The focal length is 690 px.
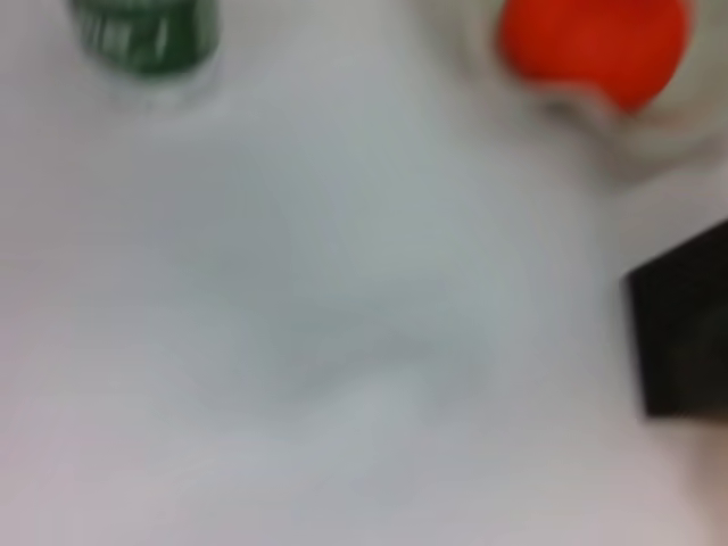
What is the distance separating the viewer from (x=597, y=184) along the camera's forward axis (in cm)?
35.4

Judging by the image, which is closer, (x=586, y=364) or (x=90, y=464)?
(x=90, y=464)

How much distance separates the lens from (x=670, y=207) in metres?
0.358

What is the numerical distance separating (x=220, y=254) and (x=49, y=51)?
0.417 feet

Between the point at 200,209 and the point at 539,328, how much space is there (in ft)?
0.538

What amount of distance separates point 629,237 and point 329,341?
0.162 m

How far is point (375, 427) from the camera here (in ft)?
0.954

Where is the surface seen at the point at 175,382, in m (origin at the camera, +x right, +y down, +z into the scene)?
(-0.080, 0.044, 0.282)

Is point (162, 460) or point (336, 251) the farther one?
point (336, 251)

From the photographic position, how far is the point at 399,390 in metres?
0.298

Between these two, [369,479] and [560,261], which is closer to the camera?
[369,479]

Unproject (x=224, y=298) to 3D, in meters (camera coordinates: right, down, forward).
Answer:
(-0.063, 0.010, 0.297)

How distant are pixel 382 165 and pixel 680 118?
0.161 m

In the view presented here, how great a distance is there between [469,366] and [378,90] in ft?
0.482

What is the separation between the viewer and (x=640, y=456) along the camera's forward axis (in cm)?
30.9

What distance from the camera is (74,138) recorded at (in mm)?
310

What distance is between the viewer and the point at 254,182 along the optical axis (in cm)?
31.9

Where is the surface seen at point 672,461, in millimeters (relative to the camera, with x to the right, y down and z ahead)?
(135, 84, 311)

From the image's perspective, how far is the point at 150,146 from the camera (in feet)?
1.036

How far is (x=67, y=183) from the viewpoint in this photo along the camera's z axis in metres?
0.302
